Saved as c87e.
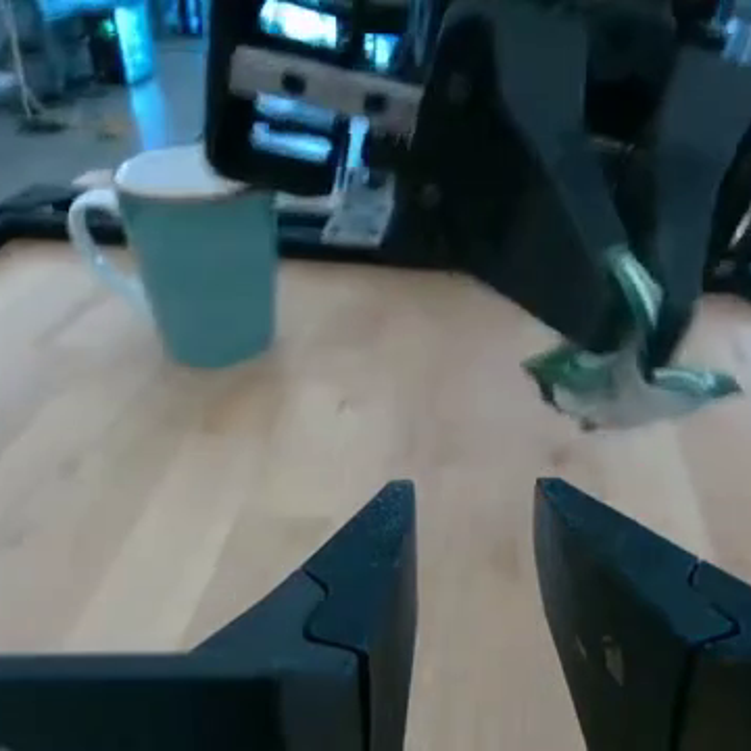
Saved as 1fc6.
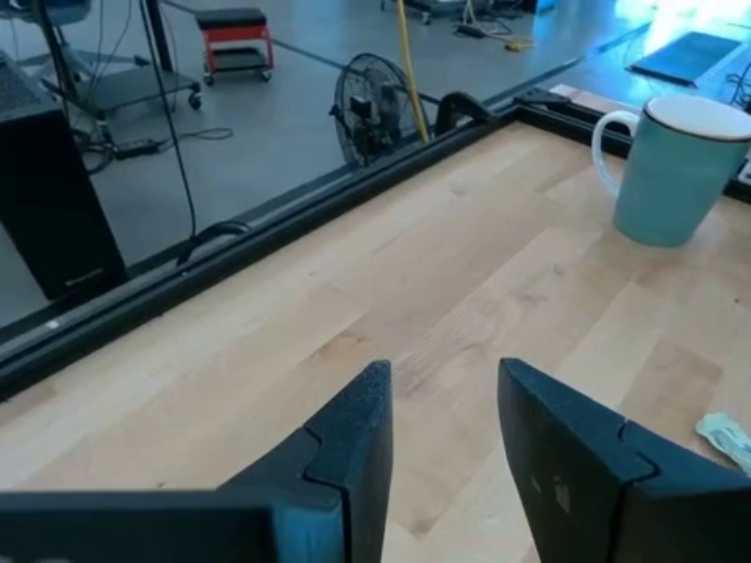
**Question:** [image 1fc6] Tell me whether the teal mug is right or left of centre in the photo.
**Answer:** right

